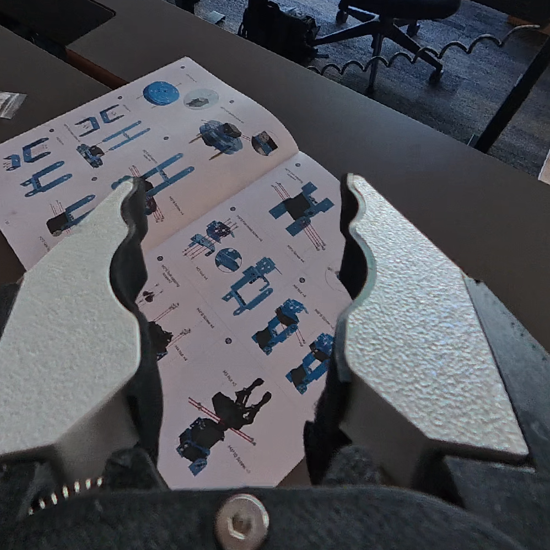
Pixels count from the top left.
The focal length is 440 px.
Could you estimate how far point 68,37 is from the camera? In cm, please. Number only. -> 52.1
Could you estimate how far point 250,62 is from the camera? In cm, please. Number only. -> 52.9
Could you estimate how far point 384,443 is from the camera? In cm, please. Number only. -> 7.3
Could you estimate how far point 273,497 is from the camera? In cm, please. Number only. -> 5.7
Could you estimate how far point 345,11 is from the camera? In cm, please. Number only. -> 218.2
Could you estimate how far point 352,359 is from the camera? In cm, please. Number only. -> 7.7
